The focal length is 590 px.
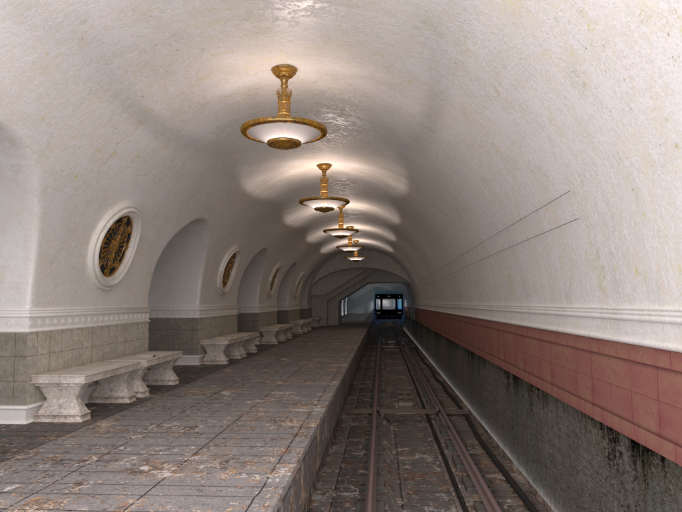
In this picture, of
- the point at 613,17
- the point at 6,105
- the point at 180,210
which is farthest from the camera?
the point at 180,210

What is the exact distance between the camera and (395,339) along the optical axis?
38240 mm

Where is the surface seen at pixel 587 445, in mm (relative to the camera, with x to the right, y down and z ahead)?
(2252, 1723, 5390)

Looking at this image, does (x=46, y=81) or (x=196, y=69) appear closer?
(x=46, y=81)

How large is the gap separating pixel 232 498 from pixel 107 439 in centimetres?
229

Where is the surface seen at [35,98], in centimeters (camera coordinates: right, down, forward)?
(-274, -141, 530)

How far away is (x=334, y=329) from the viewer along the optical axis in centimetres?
2785

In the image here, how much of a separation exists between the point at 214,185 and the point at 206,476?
667 centimetres

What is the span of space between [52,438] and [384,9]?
5.00 meters

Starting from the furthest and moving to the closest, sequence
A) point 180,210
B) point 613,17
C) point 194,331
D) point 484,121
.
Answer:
point 194,331 → point 180,210 → point 484,121 → point 613,17

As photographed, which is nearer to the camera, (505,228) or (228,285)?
(505,228)

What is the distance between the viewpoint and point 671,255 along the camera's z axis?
352cm

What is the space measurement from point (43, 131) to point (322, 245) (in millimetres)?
18881

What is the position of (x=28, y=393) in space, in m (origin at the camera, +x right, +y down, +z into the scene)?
(-3.38, 1.49, 6.40)

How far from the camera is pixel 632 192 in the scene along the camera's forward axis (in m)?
3.85

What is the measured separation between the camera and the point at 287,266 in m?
21.8

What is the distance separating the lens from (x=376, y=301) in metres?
40.7

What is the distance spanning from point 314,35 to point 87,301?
4472mm

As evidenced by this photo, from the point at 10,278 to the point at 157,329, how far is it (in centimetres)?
610

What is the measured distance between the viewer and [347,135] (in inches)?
374

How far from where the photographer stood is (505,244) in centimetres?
774

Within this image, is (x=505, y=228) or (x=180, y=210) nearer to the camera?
(x=505, y=228)

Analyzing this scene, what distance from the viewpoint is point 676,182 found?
330 cm
